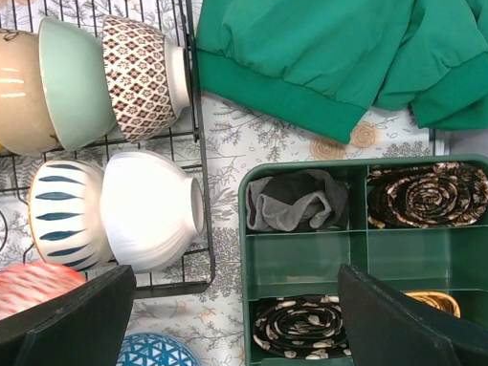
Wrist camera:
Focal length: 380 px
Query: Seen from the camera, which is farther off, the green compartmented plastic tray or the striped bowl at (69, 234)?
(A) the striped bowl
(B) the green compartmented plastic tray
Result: (B) the green compartmented plastic tray
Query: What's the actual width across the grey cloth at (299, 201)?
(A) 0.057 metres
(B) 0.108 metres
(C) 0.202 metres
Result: (A) 0.057 metres
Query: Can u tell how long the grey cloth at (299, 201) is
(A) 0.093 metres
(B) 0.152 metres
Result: (A) 0.093 metres
